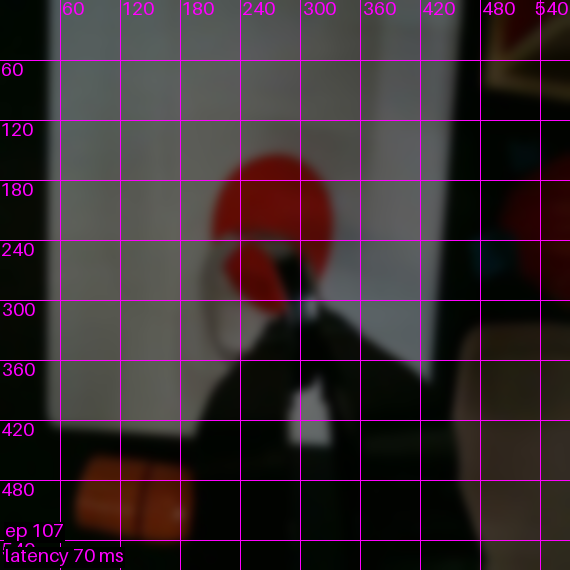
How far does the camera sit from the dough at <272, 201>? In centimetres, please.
24.6
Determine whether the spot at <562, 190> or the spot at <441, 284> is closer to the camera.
spot at <562, 190>
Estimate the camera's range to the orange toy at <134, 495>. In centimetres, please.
22.4
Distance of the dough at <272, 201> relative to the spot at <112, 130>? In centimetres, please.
11.7
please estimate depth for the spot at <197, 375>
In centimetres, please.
25.1
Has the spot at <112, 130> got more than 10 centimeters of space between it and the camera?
Yes.
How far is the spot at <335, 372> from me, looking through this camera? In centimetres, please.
9.4
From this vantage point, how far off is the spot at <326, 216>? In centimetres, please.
24.9
